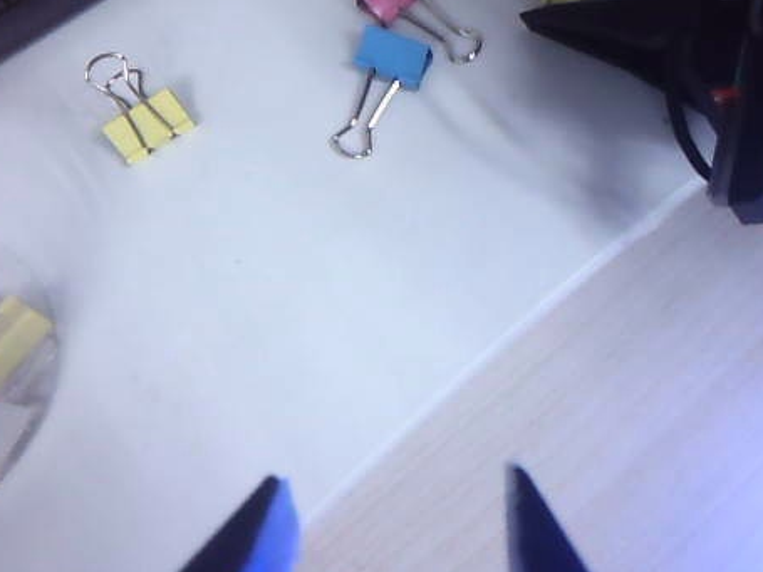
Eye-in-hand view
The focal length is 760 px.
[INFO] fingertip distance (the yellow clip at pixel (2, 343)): 18.0 cm
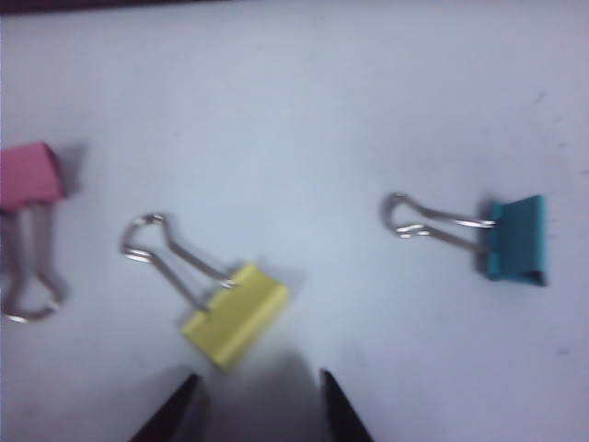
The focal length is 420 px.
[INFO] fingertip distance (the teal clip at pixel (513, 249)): 7.7 cm
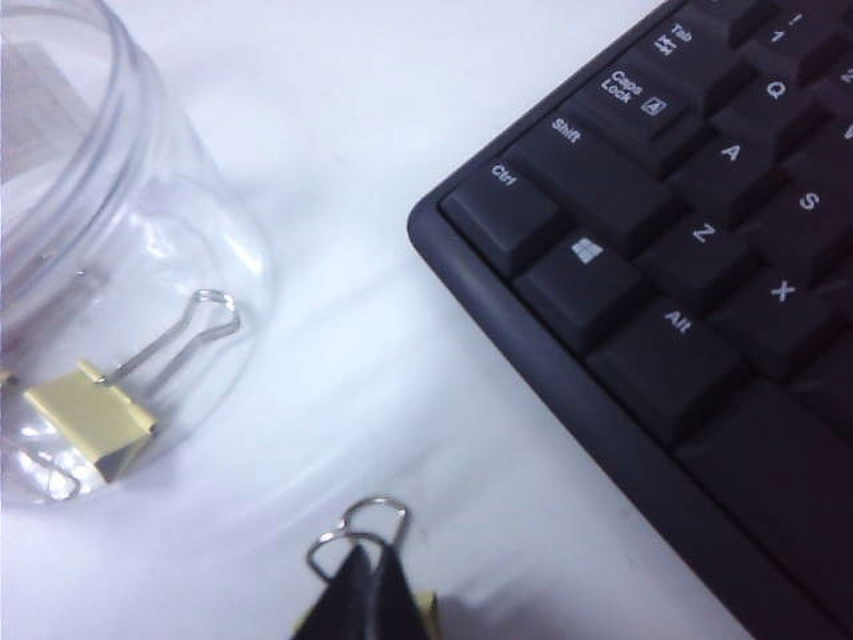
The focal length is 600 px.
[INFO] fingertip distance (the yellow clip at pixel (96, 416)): 8.5 cm
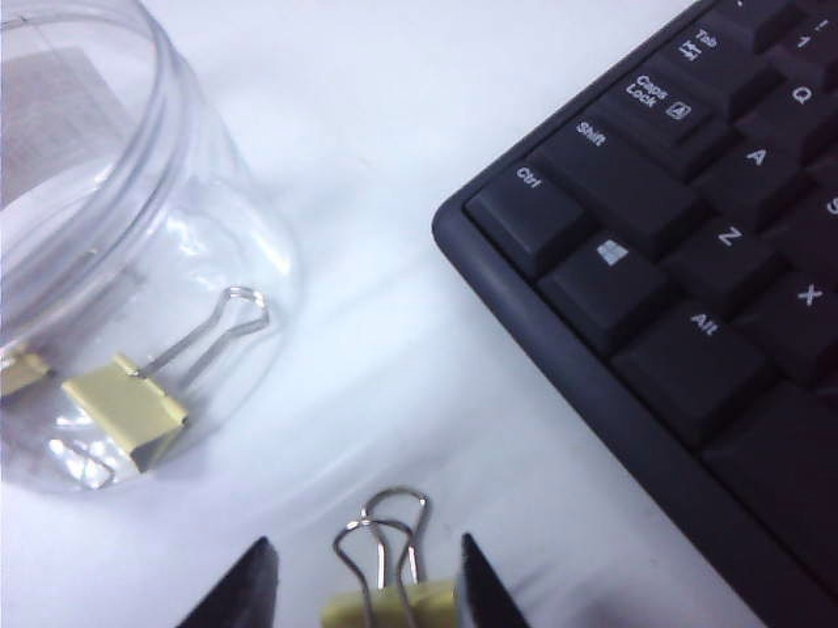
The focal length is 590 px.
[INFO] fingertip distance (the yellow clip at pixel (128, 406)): 8.2 cm
